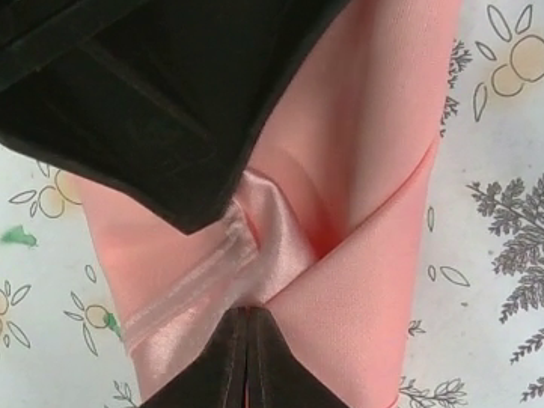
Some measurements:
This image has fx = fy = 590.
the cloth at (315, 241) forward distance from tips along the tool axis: 2.2 cm
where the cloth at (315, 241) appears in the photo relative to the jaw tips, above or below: above
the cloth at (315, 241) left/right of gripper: right
